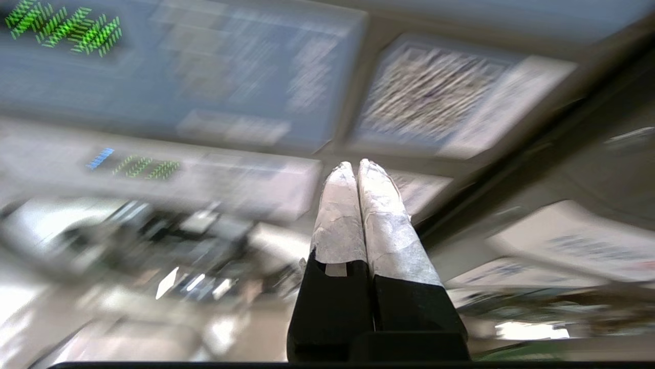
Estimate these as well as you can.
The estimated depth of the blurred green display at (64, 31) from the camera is 15.5 centimeters.
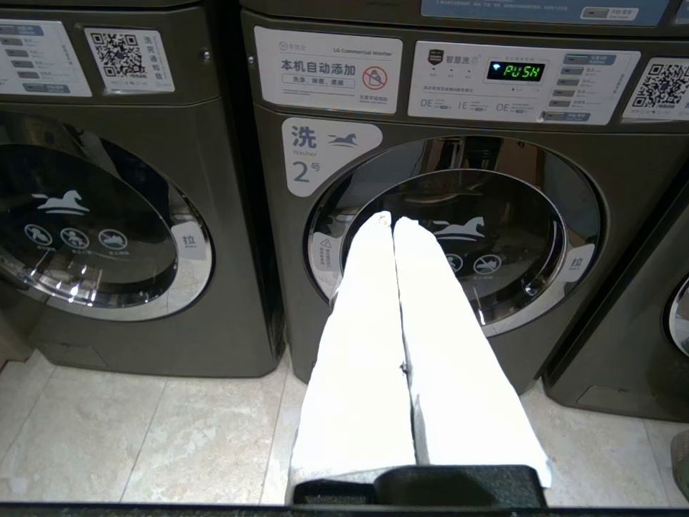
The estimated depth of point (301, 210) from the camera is 82.1 centimeters.
